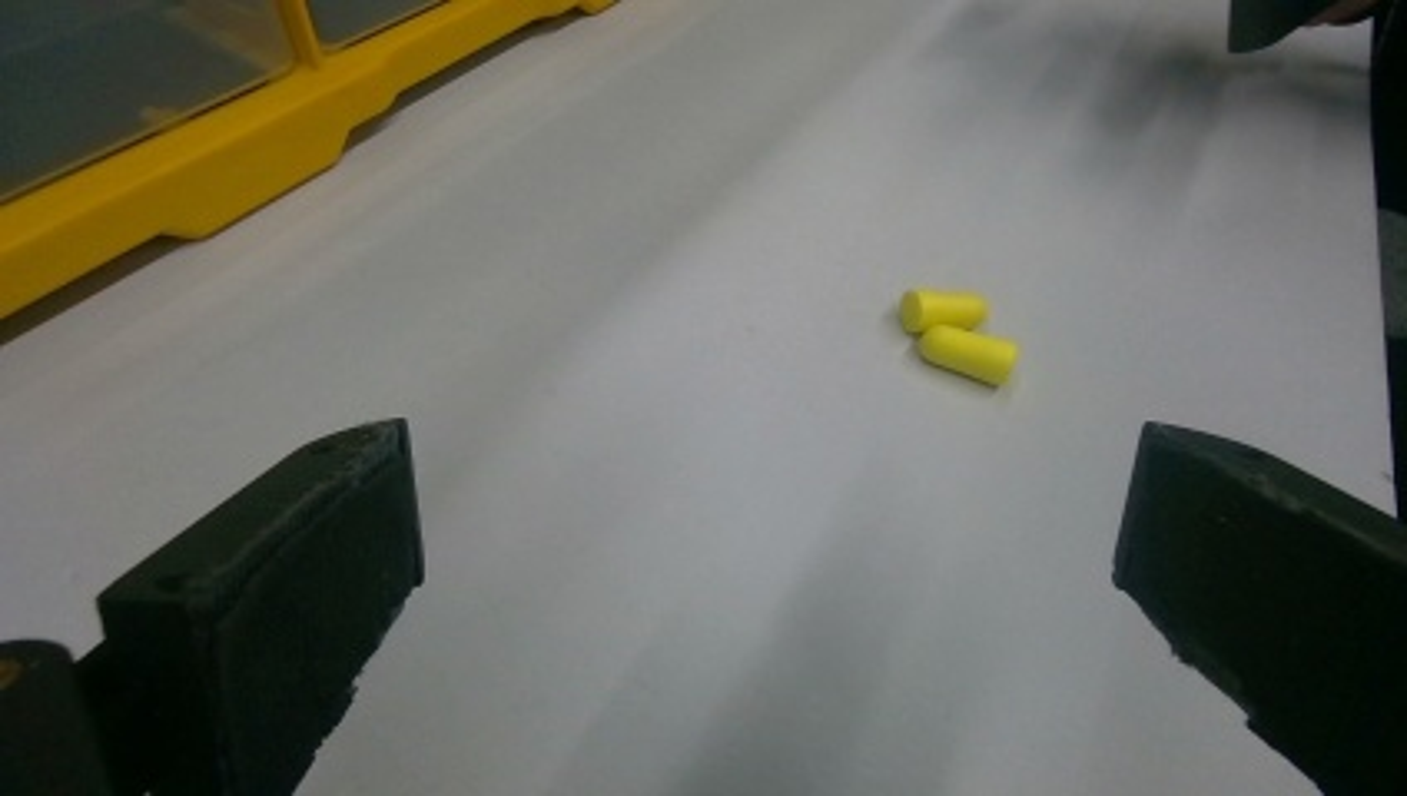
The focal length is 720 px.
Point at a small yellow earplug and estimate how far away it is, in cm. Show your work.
Pixel: (973, 356)
Edge pixels: (922, 334), (1013, 367)
Span in the image = sqrt((1013 - 922)^2 + (367 - 334)^2) = 97 px
Actual span ≈ 2.5 cm
Distance = focal length * actual span / span in the image = 720 * 2.5 / 97 = 18.6 cm
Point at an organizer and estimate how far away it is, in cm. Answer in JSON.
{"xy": [184, 104], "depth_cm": 19.9}
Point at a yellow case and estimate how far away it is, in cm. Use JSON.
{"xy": [174, 187], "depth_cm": 19.3}
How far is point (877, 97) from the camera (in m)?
0.295
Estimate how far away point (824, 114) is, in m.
0.283
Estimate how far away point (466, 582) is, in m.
0.153
